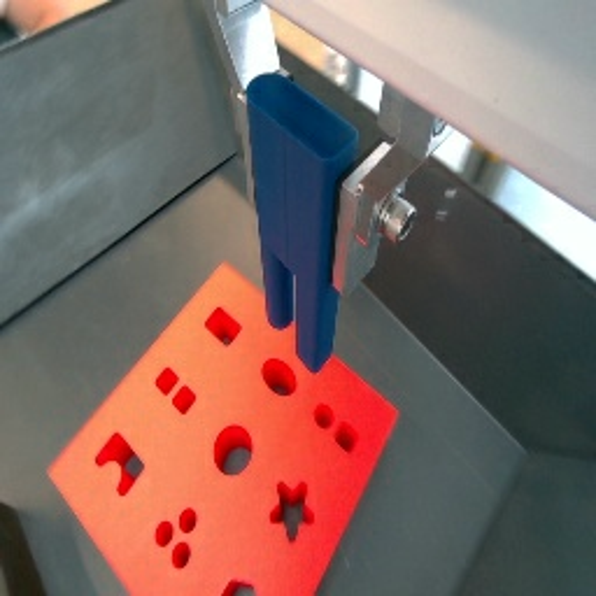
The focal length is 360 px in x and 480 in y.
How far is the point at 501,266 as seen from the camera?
1.134ft

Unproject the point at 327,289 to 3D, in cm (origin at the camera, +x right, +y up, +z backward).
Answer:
(1.5, 0.3, -14.9)

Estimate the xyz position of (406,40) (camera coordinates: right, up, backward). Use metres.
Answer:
(0.023, 0.039, -0.073)

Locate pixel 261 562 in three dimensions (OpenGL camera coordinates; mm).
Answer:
(-24, -160, -291)

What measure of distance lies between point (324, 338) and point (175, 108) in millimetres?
462

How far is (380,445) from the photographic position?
0.33m

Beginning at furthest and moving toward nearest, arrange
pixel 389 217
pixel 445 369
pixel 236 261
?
pixel 236 261 → pixel 445 369 → pixel 389 217

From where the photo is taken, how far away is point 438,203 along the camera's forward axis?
37.3cm

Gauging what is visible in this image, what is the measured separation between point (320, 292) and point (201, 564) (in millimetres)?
231

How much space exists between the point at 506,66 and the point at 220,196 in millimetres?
508

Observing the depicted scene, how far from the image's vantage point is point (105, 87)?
0.49m

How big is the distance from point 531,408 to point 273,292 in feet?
1.06

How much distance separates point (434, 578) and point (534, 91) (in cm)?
36.0

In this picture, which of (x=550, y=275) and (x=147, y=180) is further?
(x=147, y=180)

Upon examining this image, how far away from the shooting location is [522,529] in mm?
328

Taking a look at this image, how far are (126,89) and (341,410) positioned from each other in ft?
1.43

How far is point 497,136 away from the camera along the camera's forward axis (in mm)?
67

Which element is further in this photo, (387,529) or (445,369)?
(445,369)

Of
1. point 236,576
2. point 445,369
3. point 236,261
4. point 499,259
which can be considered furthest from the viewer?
point 236,261

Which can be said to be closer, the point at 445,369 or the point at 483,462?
the point at 483,462

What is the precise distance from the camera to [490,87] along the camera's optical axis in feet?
0.21

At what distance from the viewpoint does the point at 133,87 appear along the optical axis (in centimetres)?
50.6

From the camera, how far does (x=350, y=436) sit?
0.35 meters
